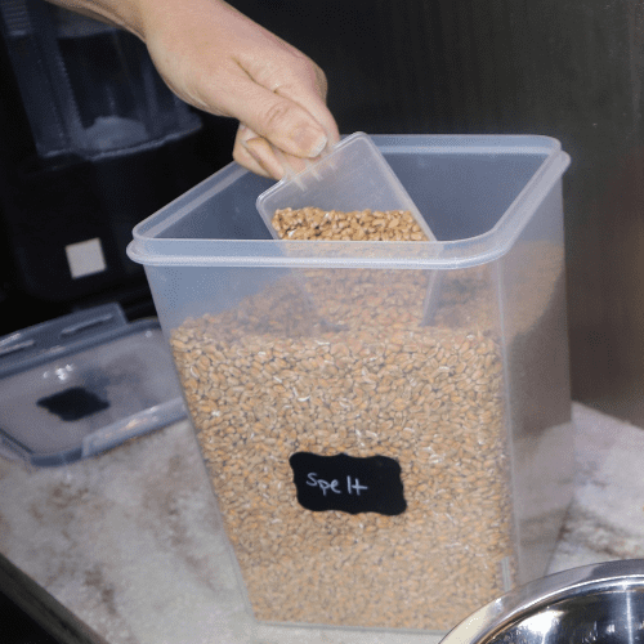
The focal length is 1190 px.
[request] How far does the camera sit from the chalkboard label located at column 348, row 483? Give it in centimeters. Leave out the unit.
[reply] 64.7
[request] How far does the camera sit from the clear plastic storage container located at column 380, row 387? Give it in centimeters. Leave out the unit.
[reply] 61.7
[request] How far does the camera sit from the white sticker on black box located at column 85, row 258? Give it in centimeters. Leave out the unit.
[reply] 100.4
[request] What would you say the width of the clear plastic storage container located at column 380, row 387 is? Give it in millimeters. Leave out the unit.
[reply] 208
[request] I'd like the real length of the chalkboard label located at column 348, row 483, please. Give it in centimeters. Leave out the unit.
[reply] 6.0
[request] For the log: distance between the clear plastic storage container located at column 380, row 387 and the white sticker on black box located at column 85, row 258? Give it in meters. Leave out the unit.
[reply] 0.459
